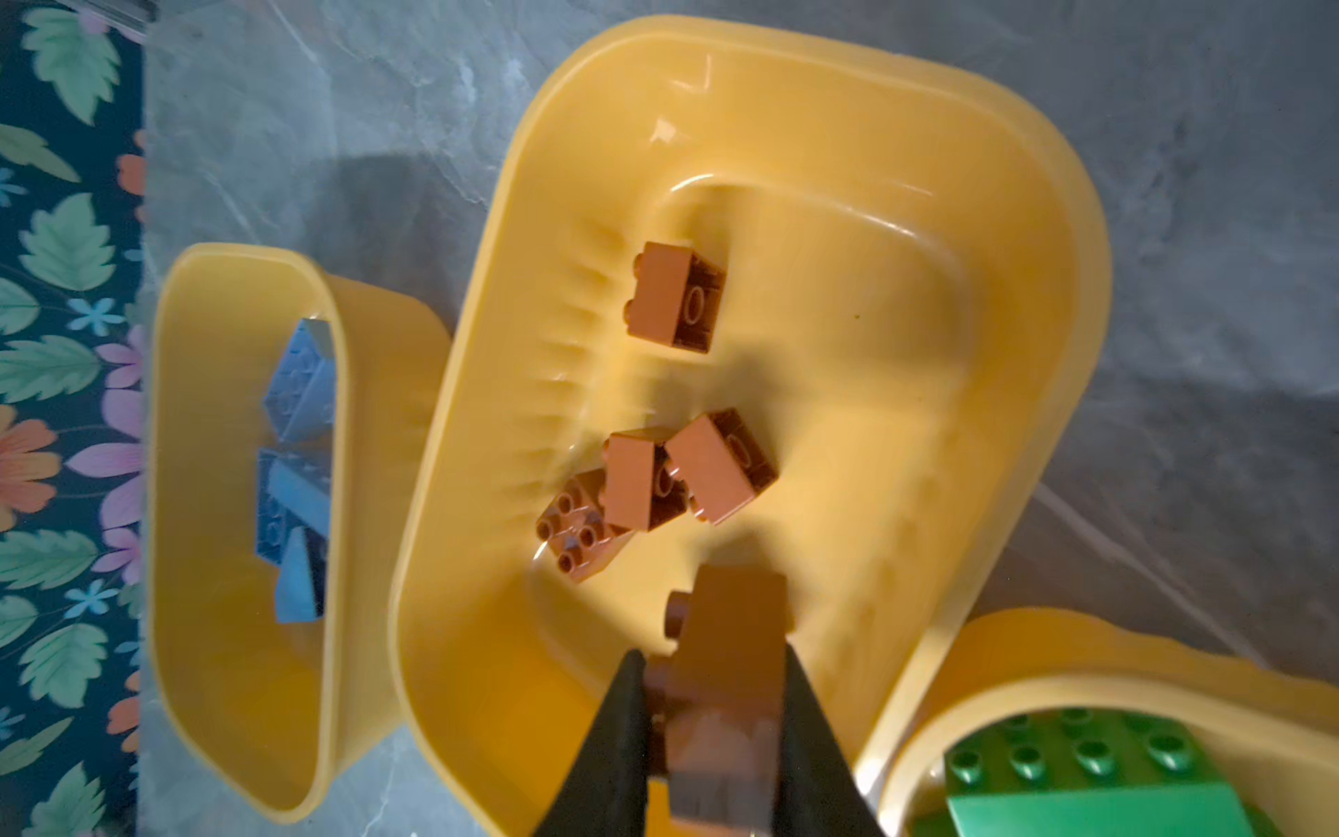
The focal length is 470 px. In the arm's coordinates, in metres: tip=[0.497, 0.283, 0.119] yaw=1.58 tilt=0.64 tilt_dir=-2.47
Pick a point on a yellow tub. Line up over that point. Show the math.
Yellow tub: at (281, 704)
Spot straight below the gripper: (793, 548)
Error right in the picture ≈ -0.291 m
Error up in the picture ≈ -0.106 m
Picture right, in the arm's axes = (cos(yaw), sin(yaw)) = (cos(1.58), sin(1.58)) = (-0.009, 1.000)
Picture up, in the arm's axes = (-sin(yaw), cos(yaw)) = (-1.000, -0.009)
Move = error right * picture right + error up * picture up = -0.291 * (-0.009, 1.000) + (-0.106) * (-1.000, -0.009) = (0.109, -0.290) m
Goal = tip + move = (0.497, 0.283) + (0.109, -0.290) = (0.606, -0.007) m
Length of the move = sqrt(0.109^2 + (-0.290)^2) = 0.310 m
Lined up to begin with (within 0.02 m)? 0.310 >= 0.02, so no
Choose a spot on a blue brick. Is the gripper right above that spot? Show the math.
Blue brick: at (300, 399)
Spot straight below the gripper: (793, 548)
Error right in the picture ≈ -0.278 m
Error up in the picture ≈ 0.058 m
Picture right, in the arm's axes = (cos(yaw), sin(yaw)) = (cos(1.58), sin(1.58)) = (-0.009, 1.000)
Picture up, in the arm's axes = (-sin(yaw), cos(yaw)) = (-1.000, -0.009)
Move = error right * picture right + error up * picture up = -0.278 * (-0.009, 1.000) + 0.058 * (-1.000, -0.009) = (-0.055, -0.279) m
Goal = tip + move = (0.497, 0.283) + (-0.055, -0.279) = (0.442, 0.004) m
Length of the move = sqrt((-0.055)^2 + (-0.279)^2) = 0.284 m
Lined up (within 0.02 m)? 0.284 >= 0.02, so no
